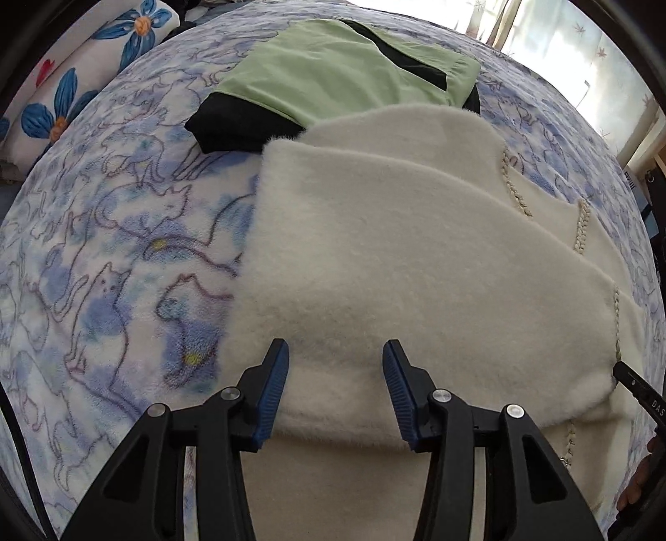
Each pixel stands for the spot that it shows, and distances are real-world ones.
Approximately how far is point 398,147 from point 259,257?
0.424ft

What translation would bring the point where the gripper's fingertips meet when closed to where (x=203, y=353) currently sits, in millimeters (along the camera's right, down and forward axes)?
(-78, 8, 7)

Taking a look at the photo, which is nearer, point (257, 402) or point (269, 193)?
point (257, 402)

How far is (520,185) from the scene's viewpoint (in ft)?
0.709

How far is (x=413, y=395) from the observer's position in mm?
77

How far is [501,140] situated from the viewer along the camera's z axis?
19.5 cm

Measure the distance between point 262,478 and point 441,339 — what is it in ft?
0.415

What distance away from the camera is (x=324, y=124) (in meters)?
0.174

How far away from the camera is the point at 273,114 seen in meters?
0.176

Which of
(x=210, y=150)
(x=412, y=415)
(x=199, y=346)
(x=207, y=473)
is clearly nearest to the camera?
(x=207, y=473)

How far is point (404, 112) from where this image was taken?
6.66 inches

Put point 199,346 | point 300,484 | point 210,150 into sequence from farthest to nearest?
1. point 210,150
2. point 199,346
3. point 300,484

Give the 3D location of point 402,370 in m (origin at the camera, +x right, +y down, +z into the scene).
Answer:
(0.027, 0.034, 0.092)

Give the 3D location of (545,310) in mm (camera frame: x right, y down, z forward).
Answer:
(157, 21, 139)

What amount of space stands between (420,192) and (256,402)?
0.500 feet

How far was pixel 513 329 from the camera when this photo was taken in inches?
5.23

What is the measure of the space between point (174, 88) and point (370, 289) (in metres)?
0.374

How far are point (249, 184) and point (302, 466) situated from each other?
0.651 ft

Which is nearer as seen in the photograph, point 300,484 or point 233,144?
point 300,484

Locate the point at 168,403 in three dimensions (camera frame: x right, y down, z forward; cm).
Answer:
(-10.0, 7.5, 12.1)

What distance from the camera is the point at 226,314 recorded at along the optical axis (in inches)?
5.83

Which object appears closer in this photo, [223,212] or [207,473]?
[207,473]

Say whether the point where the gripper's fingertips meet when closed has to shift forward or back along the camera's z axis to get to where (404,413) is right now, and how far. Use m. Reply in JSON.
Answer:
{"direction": "back", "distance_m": 0.053}

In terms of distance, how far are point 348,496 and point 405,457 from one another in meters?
0.039

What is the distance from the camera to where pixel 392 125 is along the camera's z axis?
0.556 ft

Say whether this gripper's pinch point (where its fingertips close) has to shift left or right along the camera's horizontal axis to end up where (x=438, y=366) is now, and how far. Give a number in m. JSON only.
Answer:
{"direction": "right", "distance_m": 0.057}

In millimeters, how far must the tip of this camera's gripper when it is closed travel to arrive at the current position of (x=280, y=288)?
42
